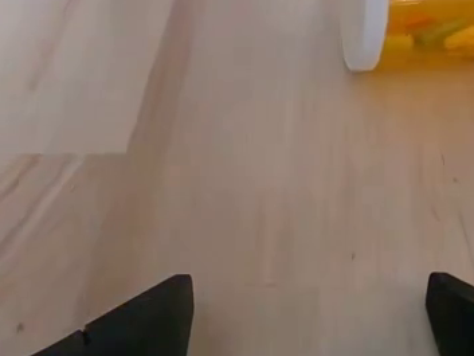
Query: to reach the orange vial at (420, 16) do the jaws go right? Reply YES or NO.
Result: YES
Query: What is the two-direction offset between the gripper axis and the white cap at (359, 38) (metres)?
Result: 0.018 metres right, 0.060 metres up
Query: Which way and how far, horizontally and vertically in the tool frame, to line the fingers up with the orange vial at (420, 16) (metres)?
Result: 0.038 metres right, 0.066 metres up
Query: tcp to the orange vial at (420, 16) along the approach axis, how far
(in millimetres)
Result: ~60 millimetres
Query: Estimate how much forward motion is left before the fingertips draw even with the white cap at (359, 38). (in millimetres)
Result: ~63 millimetres
